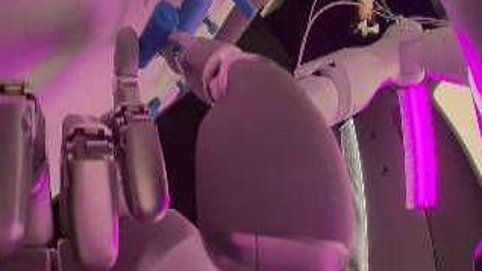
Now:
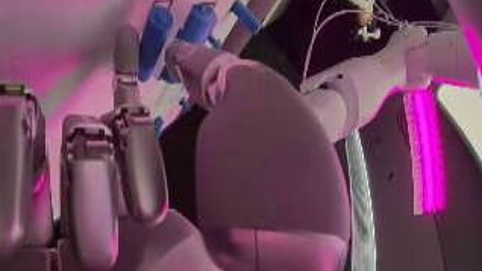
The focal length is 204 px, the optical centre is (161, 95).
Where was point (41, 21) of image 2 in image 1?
[51, 0]
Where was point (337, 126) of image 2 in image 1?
[329, 112]
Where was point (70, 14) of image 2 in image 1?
out of view
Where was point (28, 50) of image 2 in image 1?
[37, 26]
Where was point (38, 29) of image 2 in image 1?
[47, 7]
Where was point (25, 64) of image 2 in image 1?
[33, 39]
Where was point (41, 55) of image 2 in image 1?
[49, 31]
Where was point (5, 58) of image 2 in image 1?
[16, 32]
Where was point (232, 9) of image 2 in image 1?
out of view
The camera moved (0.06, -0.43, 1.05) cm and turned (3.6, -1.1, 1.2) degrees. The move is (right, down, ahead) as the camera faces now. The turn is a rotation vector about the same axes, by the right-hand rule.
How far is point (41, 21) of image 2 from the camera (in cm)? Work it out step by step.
In image 1: (51, 0)
Lens distortion: too large to triangulate
Depth: about 8.0 cm
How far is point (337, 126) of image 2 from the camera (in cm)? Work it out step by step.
In image 1: (329, 112)
Lens distortion: too large to triangulate
Depth: about 27.3 cm
